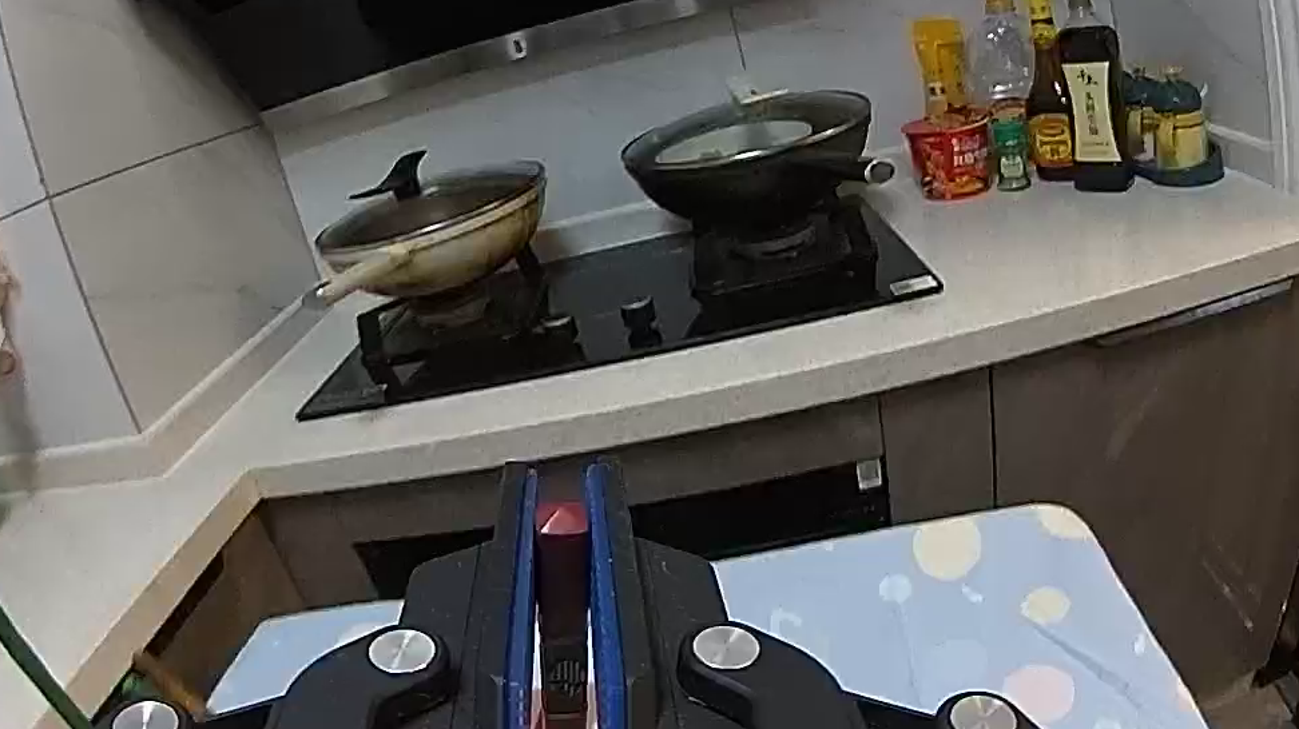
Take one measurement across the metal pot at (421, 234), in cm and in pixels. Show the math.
True size ≈ 29.6 cm
Edge pixels: (322, 233), (541, 211)
Apparent size = sqrt((541 - 322)^2 + (233 - 211)^2) = 220 px
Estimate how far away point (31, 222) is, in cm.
81.8
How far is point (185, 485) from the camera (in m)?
0.86
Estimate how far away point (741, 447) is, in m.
0.79
